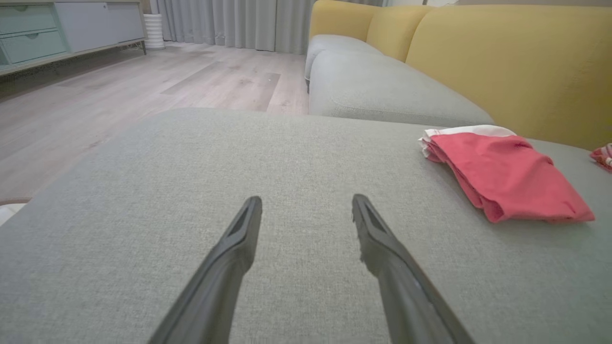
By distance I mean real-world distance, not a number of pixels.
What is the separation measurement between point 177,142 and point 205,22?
395.2cm

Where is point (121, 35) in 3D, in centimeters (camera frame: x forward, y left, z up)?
(212.6, 175.6, 140.0)

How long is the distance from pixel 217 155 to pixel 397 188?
0.235 meters

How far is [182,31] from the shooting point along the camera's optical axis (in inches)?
132.92

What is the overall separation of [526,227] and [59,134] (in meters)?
1.635

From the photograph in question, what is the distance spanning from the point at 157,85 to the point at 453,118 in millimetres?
1923

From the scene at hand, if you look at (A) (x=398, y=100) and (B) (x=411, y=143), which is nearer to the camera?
(B) (x=411, y=143)

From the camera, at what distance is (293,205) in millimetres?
248

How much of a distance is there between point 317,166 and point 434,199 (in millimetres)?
145

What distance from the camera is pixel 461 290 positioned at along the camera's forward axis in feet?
0.633

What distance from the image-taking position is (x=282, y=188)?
266mm

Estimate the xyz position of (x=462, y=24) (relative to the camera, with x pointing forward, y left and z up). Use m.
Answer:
(1.013, -0.705, 0.713)

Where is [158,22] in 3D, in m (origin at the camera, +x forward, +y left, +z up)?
(2.688, 1.760, 1.908)

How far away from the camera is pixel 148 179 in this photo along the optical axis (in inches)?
10.51

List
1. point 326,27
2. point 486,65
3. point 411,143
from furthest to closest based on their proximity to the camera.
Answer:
point 326,27
point 486,65
point 411,143

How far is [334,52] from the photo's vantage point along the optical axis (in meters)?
1.353

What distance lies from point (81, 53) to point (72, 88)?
45.0cm

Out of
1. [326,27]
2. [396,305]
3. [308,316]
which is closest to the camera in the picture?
[396,305]

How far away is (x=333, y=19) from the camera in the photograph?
258.3 cm

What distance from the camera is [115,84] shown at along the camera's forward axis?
5.436 ft

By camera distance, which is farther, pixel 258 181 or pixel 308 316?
pixel 258 181

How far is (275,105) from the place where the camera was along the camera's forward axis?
1.589m

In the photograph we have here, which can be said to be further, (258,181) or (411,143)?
(411,143)
